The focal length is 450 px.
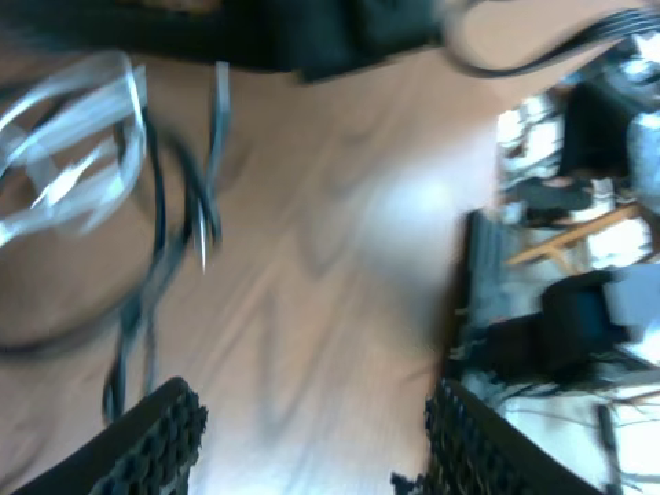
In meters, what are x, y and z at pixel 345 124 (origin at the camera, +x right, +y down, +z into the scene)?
(0.017, -0.139, 0.506)

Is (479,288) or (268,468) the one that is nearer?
(268,468)

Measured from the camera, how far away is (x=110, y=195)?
0.304m

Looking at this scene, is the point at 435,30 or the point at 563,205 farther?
the point at 563,205

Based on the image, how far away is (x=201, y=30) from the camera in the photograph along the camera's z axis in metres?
0.099

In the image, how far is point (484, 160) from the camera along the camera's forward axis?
0.695 m

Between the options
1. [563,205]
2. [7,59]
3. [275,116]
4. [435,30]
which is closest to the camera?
[435,30]

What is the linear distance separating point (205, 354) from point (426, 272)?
0.901 ft

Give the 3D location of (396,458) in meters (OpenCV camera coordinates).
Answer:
(0.055, 0.177, 0.373)

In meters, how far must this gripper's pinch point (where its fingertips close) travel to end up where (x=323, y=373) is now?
0.274

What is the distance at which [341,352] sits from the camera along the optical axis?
0.379 meters

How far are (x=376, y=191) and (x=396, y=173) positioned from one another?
0.054 metres

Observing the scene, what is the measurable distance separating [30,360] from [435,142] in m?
0.532

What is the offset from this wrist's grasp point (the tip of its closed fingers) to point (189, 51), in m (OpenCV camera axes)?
(-0.030, -0.080, 0.009)

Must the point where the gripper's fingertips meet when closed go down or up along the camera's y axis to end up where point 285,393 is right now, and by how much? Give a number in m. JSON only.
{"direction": "down", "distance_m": 0.075}

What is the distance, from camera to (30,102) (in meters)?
0.292

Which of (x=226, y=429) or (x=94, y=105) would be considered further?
(x=94, y=105)

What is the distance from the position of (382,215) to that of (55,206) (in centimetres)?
31.1

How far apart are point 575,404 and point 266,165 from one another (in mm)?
2471

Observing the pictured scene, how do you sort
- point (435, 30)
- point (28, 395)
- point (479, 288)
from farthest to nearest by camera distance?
point (479, 288) > point (28, 395) > point (435, 30)

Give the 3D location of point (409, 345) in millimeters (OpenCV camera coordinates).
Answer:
(76, 95, 433)

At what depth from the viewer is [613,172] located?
5.609ft

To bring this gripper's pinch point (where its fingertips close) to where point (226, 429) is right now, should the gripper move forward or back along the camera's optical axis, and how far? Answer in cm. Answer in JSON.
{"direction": "forward", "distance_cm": 19.9}

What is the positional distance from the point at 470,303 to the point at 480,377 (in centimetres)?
8.1

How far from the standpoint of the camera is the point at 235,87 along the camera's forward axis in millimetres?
420

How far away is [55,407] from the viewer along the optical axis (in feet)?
0.787

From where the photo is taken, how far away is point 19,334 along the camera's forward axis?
24.2cm
